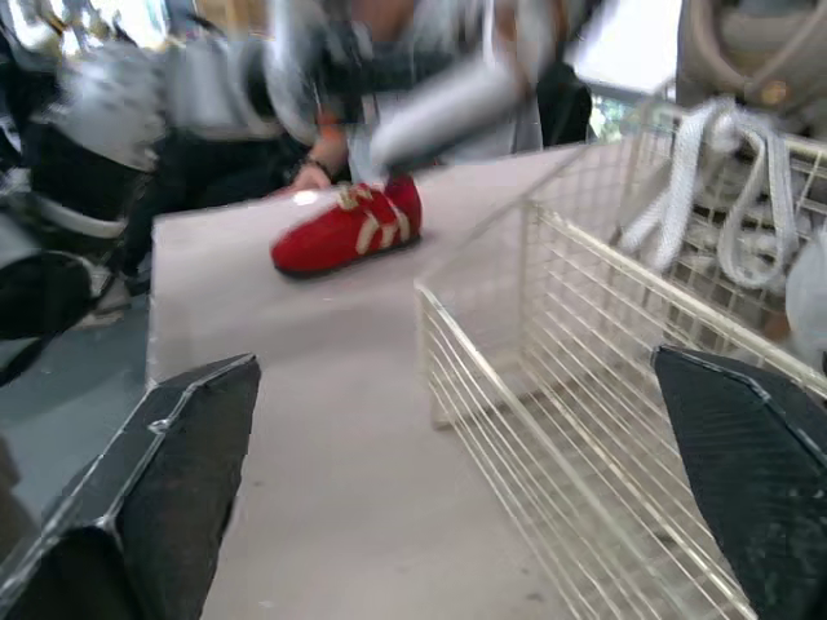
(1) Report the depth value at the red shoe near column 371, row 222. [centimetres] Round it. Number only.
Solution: 48
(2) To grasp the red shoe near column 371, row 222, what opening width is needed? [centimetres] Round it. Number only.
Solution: 6
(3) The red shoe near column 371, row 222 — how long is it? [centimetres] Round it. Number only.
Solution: 15
